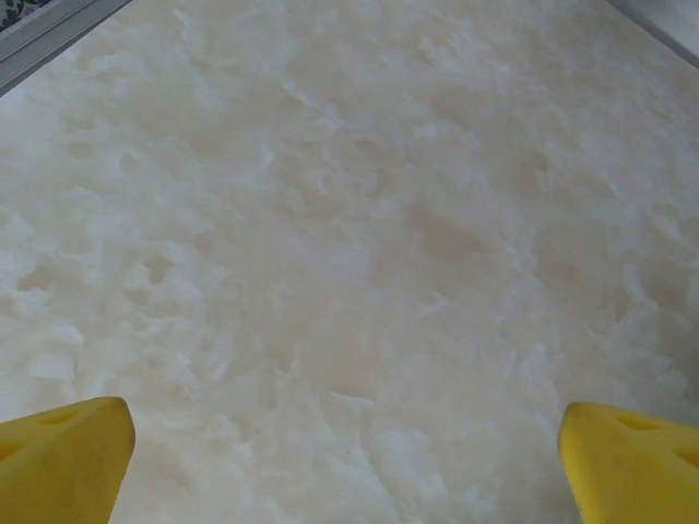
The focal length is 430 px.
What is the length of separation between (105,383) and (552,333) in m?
0.223

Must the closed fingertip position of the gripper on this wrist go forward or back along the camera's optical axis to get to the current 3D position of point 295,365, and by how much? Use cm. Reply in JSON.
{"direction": "forward", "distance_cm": 10.4}

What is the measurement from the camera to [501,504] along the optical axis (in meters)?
0.202

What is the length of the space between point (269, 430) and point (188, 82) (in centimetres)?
18.1

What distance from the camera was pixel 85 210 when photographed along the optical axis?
195 millimetres

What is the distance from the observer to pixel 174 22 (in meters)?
0.236

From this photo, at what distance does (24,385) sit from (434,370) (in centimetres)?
17.8

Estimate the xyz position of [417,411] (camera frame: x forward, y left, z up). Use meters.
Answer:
(0.205, -0.036, -0.070)

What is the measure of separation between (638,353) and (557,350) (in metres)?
0.056

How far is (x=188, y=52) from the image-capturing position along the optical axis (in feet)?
0.761

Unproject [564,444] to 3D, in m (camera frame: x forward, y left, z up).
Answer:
(0.093, -0.048, -0.039)

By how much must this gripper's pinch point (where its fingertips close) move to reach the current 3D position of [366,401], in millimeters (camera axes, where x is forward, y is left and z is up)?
(107, -10, -29)

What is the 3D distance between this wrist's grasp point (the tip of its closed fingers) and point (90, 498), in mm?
51

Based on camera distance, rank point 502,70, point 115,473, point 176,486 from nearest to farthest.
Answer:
1. point 115,473
2. point 176,486
3. point 502,70

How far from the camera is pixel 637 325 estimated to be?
253 mm

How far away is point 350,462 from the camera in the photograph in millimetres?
191

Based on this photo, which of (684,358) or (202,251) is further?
(684,358)

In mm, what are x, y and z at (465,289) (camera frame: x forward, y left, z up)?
(231, -66, -13)

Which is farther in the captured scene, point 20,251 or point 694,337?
point 694,337

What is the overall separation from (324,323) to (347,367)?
2.3 cm

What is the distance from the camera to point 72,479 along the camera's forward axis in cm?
7.5

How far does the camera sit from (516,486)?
0.677 feet

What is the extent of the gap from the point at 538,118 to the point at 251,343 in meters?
0.234

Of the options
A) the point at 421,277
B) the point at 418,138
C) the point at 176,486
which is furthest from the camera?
the point at 418,138

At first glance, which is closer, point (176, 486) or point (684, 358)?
point (176, 486)

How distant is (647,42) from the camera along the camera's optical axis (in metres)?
0.337

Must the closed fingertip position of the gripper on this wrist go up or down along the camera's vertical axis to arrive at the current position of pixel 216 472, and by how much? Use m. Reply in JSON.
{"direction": "down", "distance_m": 0.051}
